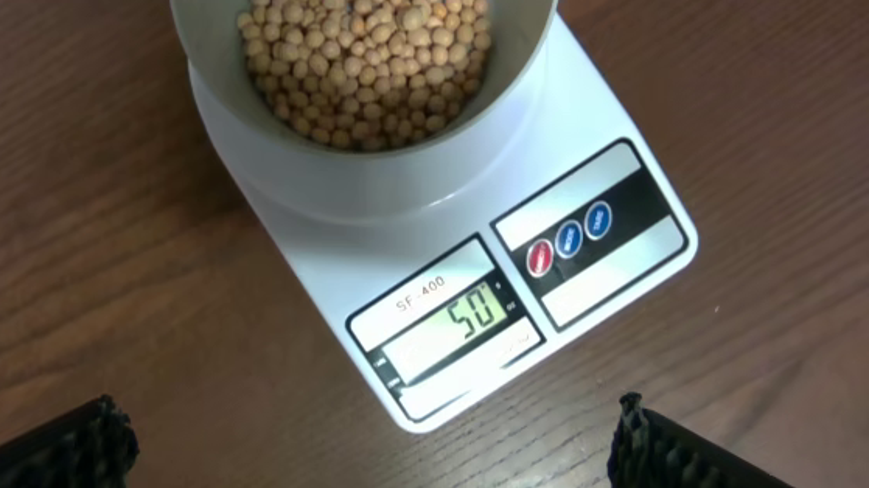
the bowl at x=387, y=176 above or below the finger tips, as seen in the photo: above
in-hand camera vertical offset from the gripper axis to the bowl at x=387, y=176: up 1.9 cm
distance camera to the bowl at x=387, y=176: 17.9 cm
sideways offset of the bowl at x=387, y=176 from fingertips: right 0.5 cm
